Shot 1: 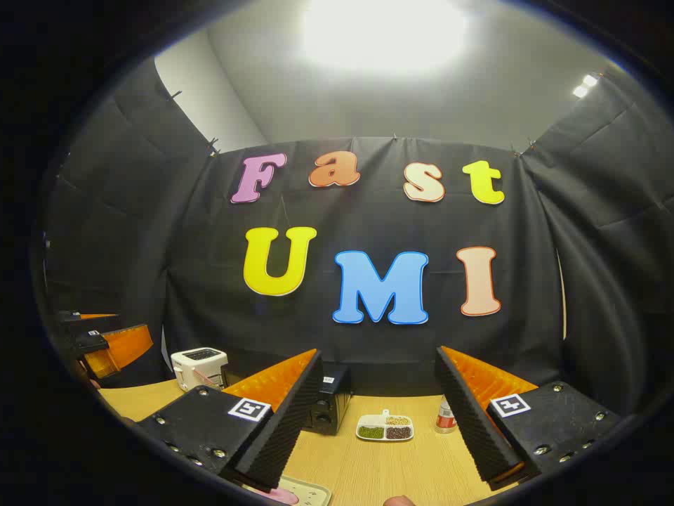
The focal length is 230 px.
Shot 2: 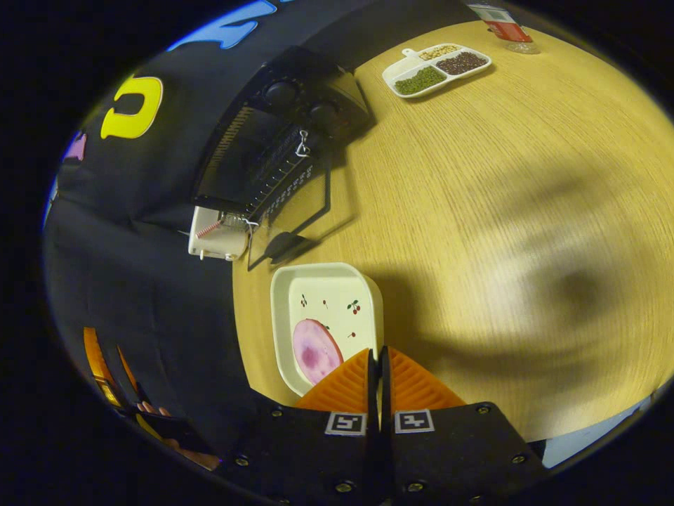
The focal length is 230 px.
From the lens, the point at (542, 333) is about 10 centimetres away.
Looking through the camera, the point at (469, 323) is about 14 centimetres away.
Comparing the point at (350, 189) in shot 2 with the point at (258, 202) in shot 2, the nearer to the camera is the point at (350, 189) in shot 2.
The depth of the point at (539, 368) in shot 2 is 9 centimetres.
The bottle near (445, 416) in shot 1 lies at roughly 38 centimetres from the camera.
